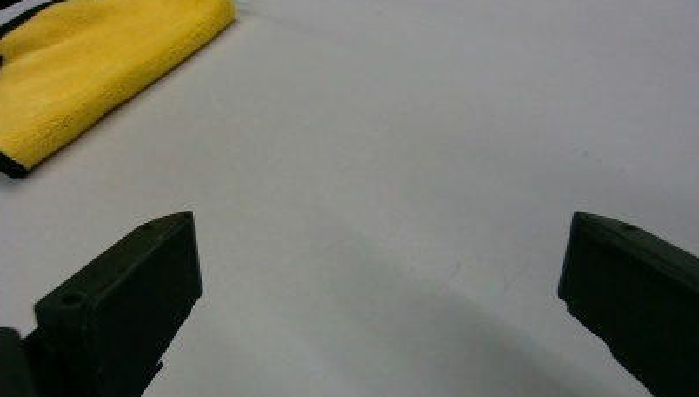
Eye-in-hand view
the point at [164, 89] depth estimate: 26.8 cm
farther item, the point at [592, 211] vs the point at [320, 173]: The point at [320, 173]
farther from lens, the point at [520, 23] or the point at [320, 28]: The point at [320, 28]
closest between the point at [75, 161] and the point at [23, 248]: The point at [23, 248]
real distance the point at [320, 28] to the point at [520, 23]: 13.6 cm
